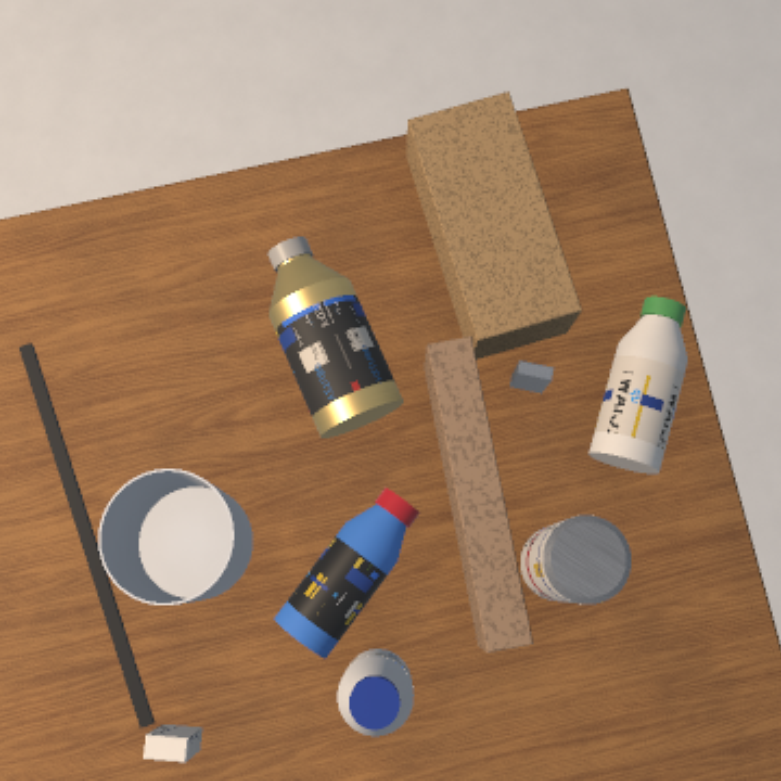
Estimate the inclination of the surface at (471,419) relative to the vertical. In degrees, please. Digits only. 90
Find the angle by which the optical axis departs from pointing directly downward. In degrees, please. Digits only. 10
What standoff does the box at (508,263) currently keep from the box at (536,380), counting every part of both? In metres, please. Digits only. 0.018
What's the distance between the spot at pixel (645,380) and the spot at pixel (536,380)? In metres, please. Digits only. 0.074
